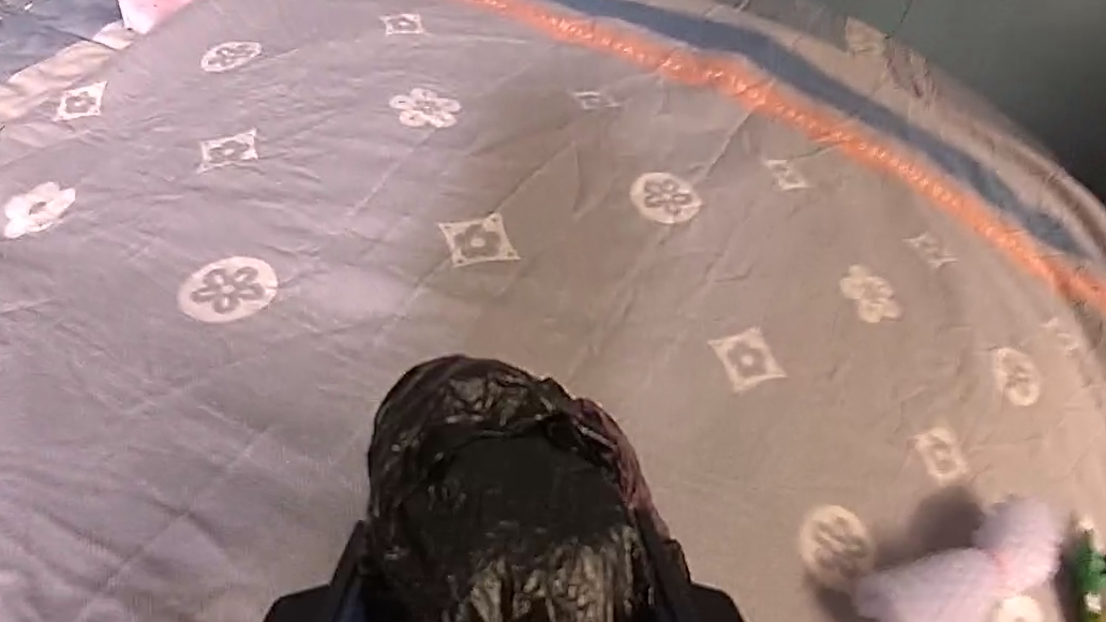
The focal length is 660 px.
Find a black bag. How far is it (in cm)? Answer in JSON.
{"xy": [508, 494], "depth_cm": 8.8}
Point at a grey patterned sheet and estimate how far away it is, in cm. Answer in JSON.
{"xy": [19, 402], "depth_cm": 23.0}
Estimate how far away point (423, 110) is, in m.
0.403
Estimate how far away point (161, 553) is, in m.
0.206
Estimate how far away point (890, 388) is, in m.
0.336
